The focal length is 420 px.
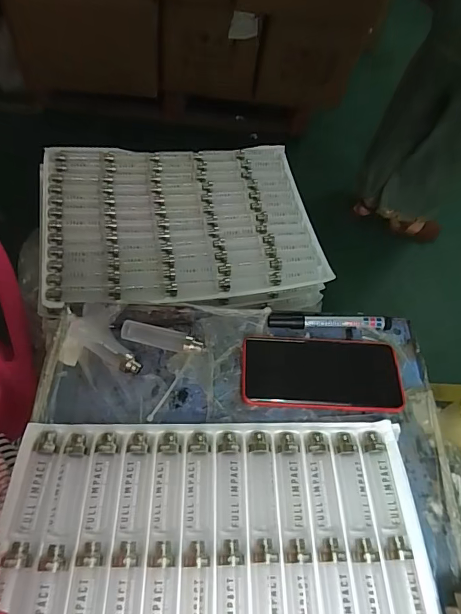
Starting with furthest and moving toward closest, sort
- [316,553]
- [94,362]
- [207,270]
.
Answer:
1. [207,270]
2. [94,362]
3. [316,553]

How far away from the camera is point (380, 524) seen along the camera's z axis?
0.353 meters

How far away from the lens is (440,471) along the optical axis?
38.6cm

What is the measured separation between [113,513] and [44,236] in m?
0.479

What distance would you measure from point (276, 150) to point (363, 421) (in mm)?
621

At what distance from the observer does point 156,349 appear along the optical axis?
0.439m

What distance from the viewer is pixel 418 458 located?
0.396 metres

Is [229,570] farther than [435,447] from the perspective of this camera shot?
No

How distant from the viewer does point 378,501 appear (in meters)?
0.359

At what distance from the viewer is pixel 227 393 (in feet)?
1.375

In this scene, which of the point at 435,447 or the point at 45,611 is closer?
the point at 45,611

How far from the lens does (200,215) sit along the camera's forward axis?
2.425ft

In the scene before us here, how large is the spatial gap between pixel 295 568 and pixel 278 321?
23.0 cm

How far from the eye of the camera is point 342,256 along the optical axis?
158.1 centimetres

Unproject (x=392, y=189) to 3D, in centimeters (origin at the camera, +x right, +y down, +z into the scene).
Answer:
(54.6, -39.7, 140.8)

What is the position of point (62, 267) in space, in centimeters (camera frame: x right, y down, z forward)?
(-25.5, -5.9, 63.2)

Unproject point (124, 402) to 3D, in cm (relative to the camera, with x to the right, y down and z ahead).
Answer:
(-10.2, 9.3, 40.4)

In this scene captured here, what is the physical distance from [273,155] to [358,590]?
737 millimetres

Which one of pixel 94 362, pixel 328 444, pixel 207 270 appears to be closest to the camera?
pixel 328 444

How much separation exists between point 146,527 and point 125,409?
10.9 centimetres

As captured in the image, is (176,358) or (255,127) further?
(255,127)

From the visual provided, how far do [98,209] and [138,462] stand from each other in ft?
1.593

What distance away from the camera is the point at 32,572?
1.027 ft
